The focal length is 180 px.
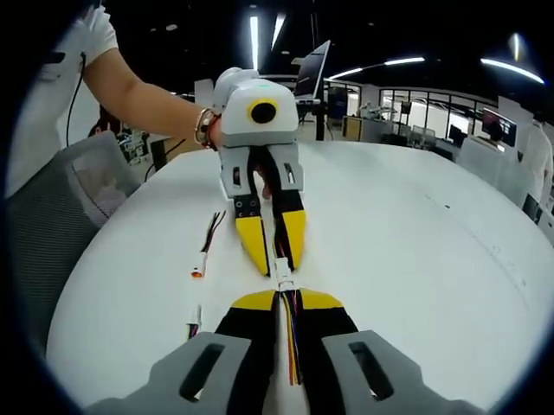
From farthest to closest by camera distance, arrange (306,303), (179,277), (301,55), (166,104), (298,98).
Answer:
(301,55) → (298,98) → (166,104) → (179,277) → (306,303)

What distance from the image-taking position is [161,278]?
5.09 inches

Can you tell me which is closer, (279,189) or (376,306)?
(376,306)

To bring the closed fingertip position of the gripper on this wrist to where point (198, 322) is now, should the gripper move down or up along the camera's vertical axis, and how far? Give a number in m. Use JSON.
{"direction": "down", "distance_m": 0.023}

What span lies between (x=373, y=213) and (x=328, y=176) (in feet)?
0.420

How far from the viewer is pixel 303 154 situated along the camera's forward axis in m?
0.460

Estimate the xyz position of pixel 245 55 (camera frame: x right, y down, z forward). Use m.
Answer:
(-1.077, -4.410, 3.707)

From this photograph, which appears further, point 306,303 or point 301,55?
point 301,55

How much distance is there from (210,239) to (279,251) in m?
0.074

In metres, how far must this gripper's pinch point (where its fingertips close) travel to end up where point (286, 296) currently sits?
0.016

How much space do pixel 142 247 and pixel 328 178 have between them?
303mm

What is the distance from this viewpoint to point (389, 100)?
481.2 cm

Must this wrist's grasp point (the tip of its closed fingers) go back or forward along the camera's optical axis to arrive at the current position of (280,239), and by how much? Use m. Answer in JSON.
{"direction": "forward", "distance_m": 0.030}

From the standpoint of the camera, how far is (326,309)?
8.2 cm

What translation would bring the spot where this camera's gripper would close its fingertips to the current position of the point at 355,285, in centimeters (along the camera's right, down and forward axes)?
(4.5, 0.4, 0.0)

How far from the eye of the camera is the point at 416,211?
0.218m

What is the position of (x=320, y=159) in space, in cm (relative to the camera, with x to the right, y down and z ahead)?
(8.8, -12.2, 41.7)

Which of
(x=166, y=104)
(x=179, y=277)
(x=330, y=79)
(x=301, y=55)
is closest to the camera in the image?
(x=179, y=277)

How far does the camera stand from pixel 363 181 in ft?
1.008

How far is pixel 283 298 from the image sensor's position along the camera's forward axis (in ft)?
0.385

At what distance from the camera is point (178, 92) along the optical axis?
4756 millimetres

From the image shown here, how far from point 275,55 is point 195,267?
19.117 ft

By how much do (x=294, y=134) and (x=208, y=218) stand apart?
5.55 inches

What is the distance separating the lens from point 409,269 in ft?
0.440

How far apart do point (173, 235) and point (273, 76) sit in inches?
263.49

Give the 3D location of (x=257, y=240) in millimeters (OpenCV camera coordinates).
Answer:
(-20, 23, 140)

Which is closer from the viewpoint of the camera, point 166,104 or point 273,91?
point 273,91
